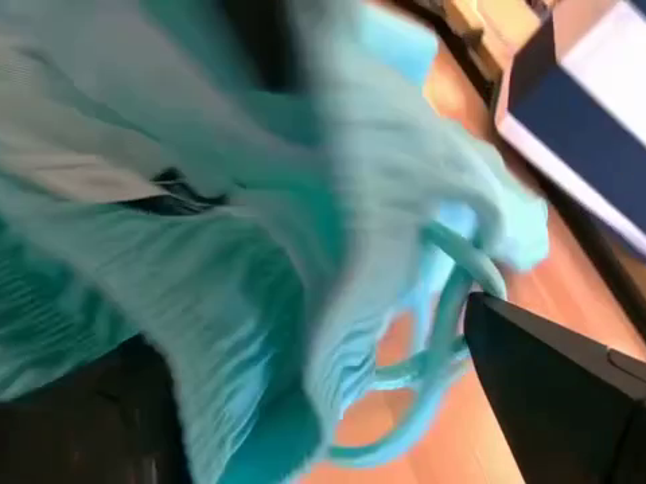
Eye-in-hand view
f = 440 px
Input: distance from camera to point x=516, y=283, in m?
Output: 0.359 m
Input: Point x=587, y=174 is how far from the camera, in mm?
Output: 471 mm
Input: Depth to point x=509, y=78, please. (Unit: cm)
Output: 54.3 cm
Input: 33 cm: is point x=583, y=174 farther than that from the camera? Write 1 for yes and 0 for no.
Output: 1
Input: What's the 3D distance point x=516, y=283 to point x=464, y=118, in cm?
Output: 22.8 cm
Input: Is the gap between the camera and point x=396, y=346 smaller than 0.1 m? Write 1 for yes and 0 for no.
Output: 0
